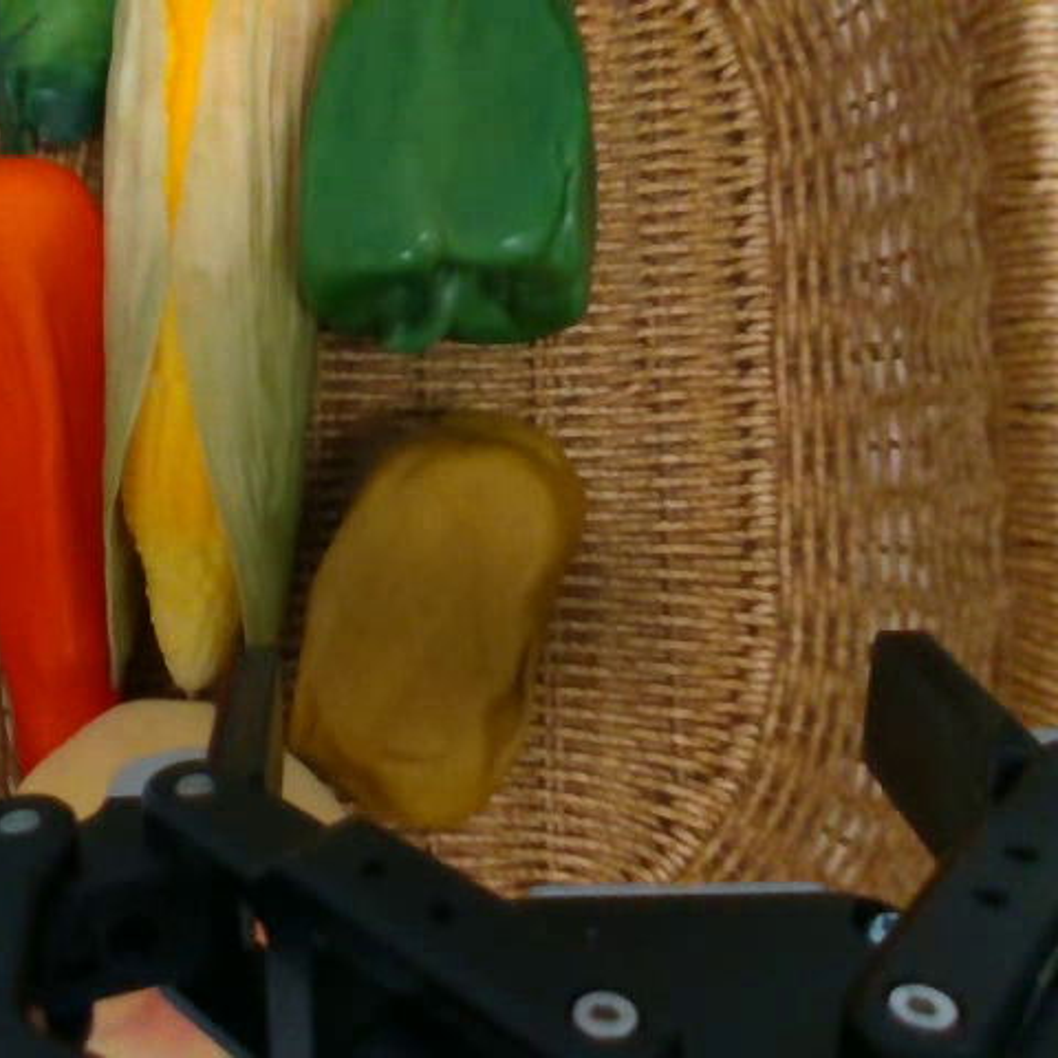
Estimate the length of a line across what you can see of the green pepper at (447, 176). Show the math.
True size: about 6.2 cm
Edges: (300, 176), (594, 176)
Size in the image = 594 - 300 = 294 px
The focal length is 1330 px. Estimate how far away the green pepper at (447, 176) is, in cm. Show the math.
Distance = focal length * true size / size in the image = 1330 * 6.2 / 294 = 28.0 cm
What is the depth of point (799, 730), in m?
0.311
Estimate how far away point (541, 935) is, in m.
0.103
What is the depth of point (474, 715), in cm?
27.9
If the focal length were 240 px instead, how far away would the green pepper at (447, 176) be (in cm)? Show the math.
Distance = focal length * true size / size in the image = 240 * 6.2 / 294 = 5.1 cm
